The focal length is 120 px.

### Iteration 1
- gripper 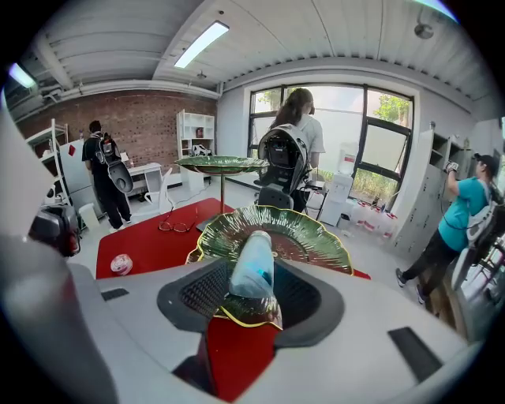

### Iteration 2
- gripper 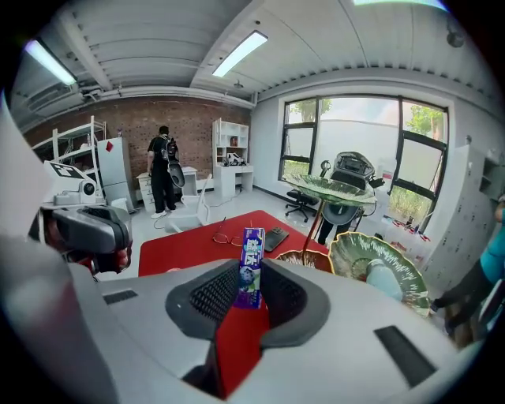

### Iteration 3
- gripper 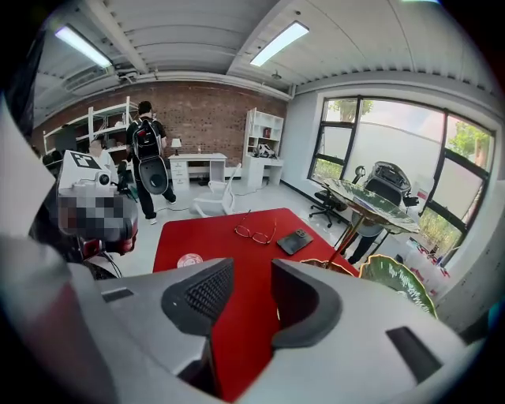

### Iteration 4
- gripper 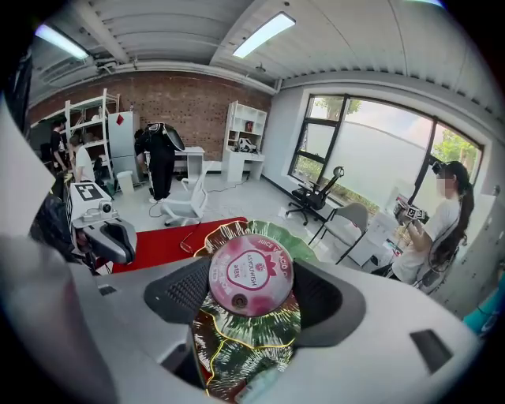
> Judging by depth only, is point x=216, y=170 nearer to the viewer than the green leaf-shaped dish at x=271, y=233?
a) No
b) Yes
a)
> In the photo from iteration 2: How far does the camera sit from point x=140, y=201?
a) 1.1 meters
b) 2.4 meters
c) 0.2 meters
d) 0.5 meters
b)
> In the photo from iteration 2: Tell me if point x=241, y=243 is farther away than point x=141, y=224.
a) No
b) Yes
a)
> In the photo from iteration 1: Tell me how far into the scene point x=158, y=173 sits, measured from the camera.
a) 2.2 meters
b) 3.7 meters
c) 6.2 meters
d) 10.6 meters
a)
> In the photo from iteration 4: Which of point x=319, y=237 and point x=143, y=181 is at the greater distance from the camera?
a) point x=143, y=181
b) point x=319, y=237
a)
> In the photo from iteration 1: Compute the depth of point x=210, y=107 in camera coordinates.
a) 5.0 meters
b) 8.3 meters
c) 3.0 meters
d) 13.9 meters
c)
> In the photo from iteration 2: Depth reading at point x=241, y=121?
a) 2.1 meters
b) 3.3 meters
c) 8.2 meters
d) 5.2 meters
b)
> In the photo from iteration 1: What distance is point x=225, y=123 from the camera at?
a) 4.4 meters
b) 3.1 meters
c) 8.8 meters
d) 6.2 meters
b)
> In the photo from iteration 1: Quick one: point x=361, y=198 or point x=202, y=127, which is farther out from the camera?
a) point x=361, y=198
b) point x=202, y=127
b)
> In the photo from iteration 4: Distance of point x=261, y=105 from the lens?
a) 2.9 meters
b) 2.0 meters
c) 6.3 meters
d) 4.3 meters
a)
